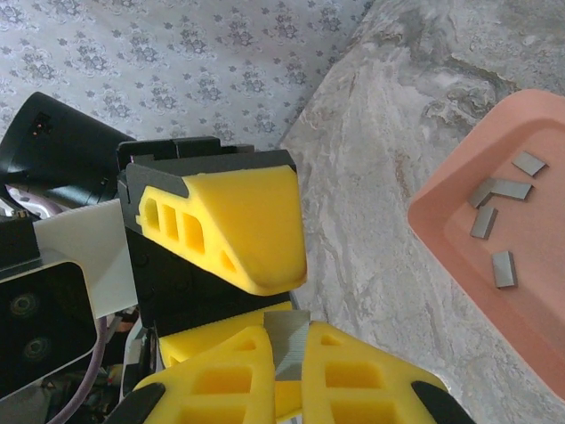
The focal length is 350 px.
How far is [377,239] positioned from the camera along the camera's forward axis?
0.372 metres

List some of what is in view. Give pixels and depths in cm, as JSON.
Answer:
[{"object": "salmon-pink tray", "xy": [532, 320], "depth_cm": 22.3}]

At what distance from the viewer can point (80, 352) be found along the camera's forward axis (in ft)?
0.445

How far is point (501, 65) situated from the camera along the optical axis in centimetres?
32.6

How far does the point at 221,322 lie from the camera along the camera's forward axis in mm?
145

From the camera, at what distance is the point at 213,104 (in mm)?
680

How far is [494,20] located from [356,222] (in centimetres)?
25.4

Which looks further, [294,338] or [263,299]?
[263,299]

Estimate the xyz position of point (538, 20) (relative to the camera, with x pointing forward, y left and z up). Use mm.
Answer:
(311, -232, 173)

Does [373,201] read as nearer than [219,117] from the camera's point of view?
Yes

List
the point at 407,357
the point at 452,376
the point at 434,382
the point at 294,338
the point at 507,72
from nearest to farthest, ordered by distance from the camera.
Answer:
the point at 434,382 < the point at 294,338 < the point at 452,376 < the point at 407,357 < the point at 507,72

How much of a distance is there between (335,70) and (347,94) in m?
0.095

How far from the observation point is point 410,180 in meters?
0.366

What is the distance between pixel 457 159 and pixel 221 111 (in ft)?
1.685

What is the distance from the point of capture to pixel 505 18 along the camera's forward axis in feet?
1.127

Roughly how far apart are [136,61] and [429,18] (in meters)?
0.476

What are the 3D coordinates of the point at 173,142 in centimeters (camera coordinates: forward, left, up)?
(14.7, 4.6, 3.0)

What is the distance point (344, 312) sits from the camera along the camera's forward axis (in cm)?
37.0
